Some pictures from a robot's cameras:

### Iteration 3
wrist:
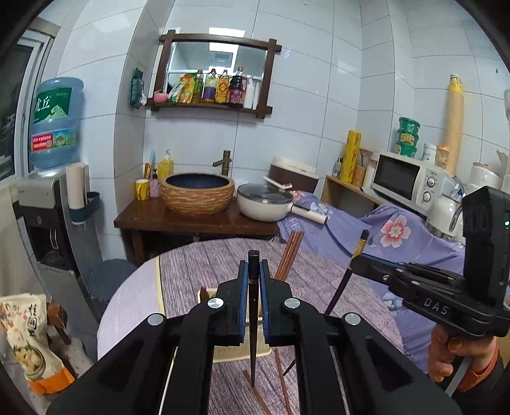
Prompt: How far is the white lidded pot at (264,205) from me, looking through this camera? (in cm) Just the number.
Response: 87.3

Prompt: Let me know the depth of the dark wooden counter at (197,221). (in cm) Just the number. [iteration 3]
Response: 86.0

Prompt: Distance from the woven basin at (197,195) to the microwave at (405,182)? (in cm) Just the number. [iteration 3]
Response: 103.1


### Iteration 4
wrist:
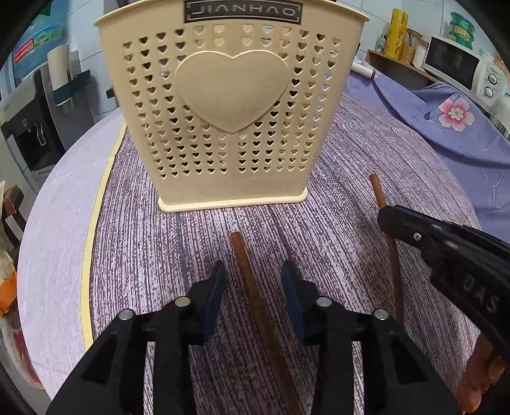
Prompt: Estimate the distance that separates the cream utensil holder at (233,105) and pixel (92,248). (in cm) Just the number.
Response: 16.1

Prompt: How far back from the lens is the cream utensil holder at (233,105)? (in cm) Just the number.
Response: 9.1

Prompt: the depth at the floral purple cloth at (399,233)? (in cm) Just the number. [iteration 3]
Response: 70.8

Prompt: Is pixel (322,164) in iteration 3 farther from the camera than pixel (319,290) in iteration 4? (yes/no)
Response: yes

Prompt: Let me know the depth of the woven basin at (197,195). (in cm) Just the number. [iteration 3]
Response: 81.3

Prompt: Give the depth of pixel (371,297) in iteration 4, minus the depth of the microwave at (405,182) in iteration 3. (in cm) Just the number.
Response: -66.8

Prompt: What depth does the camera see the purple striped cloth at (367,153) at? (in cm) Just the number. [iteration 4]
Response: 23.2

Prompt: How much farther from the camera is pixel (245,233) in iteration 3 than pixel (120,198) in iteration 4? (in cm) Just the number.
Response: 72.3

